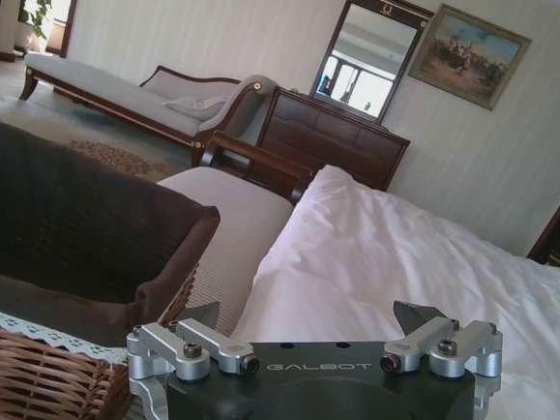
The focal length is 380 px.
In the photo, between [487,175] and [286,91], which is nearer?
[286,91]

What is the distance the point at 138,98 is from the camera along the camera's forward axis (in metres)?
3.009

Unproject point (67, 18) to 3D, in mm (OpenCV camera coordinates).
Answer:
(-1987, -1784, 3632)

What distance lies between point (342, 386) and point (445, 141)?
12.086ft

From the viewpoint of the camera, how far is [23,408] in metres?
0.331

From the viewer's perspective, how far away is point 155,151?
10.553ft

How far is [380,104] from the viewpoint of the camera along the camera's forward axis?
340.8 centimetres

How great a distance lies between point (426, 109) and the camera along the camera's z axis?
3394 mm

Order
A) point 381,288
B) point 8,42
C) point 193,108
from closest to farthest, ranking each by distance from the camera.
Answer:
point 381,288
point 193,108
point 8,42

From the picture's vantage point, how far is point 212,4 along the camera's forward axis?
343.3 centimetres

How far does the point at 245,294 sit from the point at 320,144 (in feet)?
8.055

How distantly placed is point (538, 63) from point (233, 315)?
361.6cm

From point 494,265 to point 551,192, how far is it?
9.299 ft

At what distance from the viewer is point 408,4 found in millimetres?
3170

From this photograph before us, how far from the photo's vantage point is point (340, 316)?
17.99 inches

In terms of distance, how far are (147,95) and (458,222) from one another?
2.973 metres

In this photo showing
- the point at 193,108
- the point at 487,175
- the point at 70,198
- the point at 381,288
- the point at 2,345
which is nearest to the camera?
the point at 2,345

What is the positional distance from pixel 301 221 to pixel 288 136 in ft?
7.855

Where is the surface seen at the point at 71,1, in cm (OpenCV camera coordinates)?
(-192.0, -191.6, 357.9)

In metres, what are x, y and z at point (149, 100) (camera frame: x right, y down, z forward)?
(-1.017, -0.854, 3.012)

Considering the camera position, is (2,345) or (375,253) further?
(375,253)

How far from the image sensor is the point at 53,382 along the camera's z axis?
319 mm
